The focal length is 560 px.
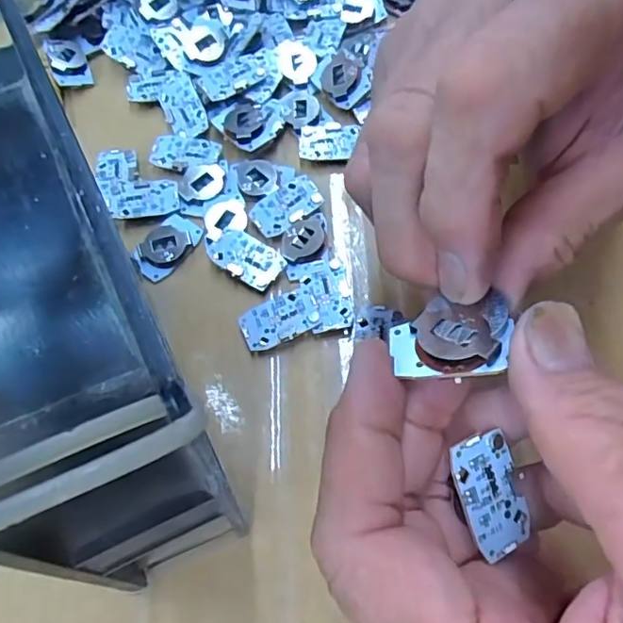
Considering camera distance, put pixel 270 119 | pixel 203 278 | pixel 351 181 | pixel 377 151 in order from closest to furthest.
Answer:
pixel 377 151 → pixel 351 181 → pixel 203 278 → pixel 270 119

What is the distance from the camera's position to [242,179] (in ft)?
0.795

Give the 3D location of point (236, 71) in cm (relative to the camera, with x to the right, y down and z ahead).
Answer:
(-3.4, -10.9, 26.2)

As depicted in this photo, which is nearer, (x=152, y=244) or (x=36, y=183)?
(x=36, y=183)

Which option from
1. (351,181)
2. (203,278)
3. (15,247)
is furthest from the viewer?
(203,278)

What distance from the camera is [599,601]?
0.327 ft

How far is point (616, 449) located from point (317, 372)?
0.118 meters

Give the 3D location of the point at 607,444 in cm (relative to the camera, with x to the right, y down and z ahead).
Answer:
(5.6, 2.5, 10.4)

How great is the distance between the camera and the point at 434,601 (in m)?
0.097

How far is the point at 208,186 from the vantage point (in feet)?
0.794

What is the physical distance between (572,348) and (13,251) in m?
0.112

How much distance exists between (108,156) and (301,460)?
0.159 meters

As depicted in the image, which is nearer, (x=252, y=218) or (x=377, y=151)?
(x=377, y=151)

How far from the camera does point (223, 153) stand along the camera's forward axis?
251 millimetres

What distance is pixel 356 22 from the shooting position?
28.1 centimetres

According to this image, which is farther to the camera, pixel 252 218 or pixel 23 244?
pixel 252 218

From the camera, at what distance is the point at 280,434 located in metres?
0.199

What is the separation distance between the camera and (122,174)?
9.70 inches

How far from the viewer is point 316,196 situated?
233 millimetres

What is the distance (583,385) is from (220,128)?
197 mm

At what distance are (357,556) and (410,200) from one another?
0.255ft

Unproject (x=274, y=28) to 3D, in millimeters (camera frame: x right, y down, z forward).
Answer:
(-18, -137, 280)
